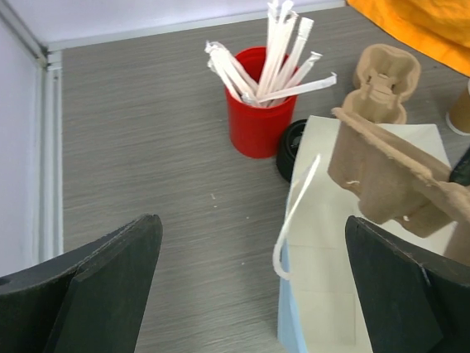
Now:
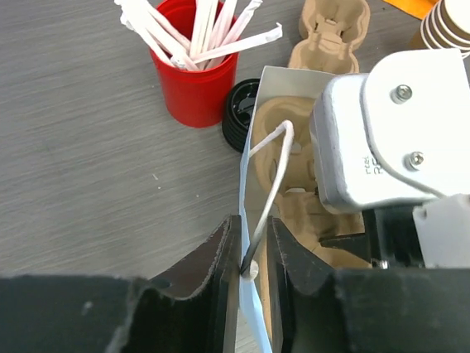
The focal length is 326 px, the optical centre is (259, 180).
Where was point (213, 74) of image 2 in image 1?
[274, 112]
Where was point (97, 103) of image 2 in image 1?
[173, 130]
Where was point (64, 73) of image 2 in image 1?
[152, 104]
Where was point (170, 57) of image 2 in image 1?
[240, 95]
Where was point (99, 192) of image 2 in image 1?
[165, 204]
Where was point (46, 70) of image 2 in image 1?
[138, 101]
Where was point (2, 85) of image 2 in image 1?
[104, 111]
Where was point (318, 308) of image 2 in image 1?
on the gripper
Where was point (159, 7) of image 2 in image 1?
[236, 56]
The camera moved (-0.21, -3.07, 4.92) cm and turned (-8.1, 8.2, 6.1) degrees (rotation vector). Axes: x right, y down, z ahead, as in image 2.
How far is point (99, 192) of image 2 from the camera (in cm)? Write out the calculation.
In image 1: (165, 204)
Lens distortion: small
Without the rotation = (165, 204) rotated by (8.1, -8.2, -6.1) degrees = (113, 171)
Shift in y = 171 - 192 = -21 px
Pixels from centre = 171 - 180 = -9 px
Depth = (focal length · move down - pixels from centre · move ahead) / shift = (326 · (-3.07) - (-9) · 4.92) / (-21) = (-1000.82 - (-44.28)) / (-21) = -956.54 / (-21) = 45.5 cm
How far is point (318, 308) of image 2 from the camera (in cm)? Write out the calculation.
In image 1: it moves with the camera, so can't triangulate
Depth by eye ≈ 4.2 cm
